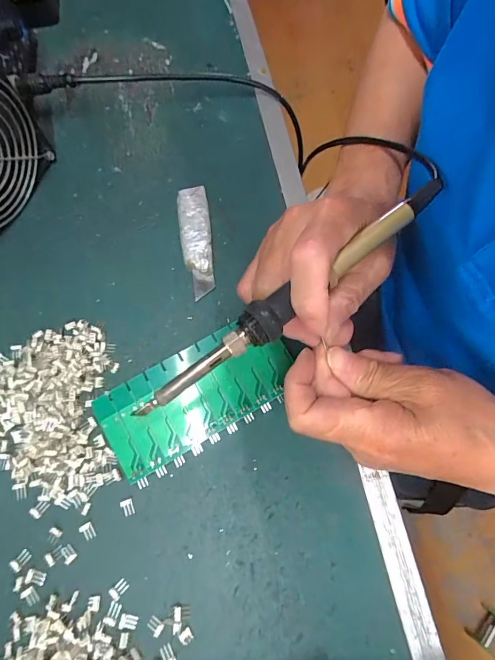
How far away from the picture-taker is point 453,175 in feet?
0.777

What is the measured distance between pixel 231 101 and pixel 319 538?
373 mm

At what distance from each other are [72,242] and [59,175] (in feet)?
0.218

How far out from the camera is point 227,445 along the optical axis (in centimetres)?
27.7

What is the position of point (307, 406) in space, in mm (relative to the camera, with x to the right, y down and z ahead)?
(32, 41, 211)

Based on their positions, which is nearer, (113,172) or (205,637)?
(205,637)

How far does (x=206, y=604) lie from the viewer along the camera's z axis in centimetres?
24.9

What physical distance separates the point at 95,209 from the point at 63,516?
240mm

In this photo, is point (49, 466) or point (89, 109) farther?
point (89, 109)

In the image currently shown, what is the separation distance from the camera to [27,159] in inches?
12.54

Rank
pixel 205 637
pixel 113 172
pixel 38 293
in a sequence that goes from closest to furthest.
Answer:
pixel 205 637 < pixel 38 293 < pixel 113 172

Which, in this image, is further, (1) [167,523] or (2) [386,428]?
(1) [167,523]

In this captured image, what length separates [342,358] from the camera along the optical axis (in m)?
0.228

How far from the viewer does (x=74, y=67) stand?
0.385 meters

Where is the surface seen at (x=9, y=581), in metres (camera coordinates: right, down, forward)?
(-0.151, 0.160, 0.252)

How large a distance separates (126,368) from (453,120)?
26.9cm

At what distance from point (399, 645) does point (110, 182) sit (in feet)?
1.318

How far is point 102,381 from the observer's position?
0.951ft

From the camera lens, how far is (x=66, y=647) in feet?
0.775

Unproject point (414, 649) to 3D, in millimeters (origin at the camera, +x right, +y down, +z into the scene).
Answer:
(102, 196, 243)

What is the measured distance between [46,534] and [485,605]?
106.3 centimetres

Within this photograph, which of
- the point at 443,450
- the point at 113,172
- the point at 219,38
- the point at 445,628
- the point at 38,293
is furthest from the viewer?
the point at 445,628

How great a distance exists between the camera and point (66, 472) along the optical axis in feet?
0.879
